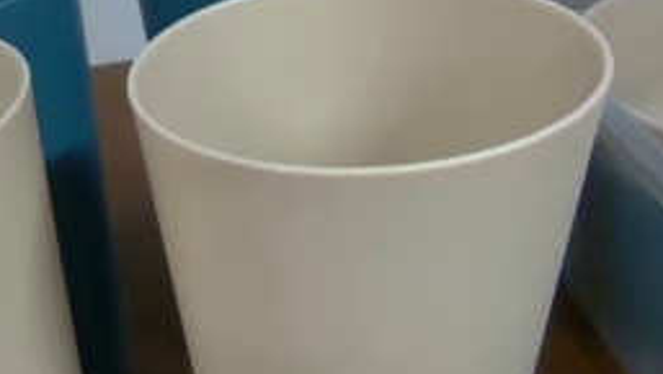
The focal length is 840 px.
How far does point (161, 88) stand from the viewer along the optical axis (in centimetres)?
17.4

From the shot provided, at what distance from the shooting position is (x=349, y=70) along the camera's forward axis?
0.211 meters

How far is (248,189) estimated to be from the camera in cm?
13.8

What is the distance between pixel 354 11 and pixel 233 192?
0.265ft

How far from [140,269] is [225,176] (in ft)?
0.850

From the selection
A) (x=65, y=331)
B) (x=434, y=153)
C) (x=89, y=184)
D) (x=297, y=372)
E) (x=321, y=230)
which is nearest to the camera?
(x=321, y=230)

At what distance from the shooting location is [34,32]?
0.716ft

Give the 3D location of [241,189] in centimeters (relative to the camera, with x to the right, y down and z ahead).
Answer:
(-1.5, 0.0, 13.9)

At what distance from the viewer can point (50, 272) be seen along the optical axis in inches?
7.03

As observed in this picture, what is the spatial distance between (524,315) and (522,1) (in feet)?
0.218

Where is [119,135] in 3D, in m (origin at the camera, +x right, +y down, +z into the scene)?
(-0.128, -0.031, 0.494)

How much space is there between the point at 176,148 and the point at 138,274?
251 millimetres

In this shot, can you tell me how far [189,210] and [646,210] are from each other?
171 millimetres

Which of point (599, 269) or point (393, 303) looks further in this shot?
point (599, 269)

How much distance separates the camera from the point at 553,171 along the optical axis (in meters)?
0.146

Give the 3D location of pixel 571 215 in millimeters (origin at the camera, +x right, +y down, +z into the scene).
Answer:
(42, 5, 163)

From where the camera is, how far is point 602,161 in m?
0.300

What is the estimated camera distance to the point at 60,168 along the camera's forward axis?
0.786 ft

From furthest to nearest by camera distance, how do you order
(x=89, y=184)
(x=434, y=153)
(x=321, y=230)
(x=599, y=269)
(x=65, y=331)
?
(x=599, y=269) > (x=89, y=184) > (x=434, y=153) > (x=65, y=331) > (x=321, y=230)

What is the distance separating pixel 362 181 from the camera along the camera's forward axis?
0.435 ft

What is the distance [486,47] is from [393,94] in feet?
0.085

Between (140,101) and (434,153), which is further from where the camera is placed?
(434,153)

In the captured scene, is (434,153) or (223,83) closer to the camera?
(223,83)
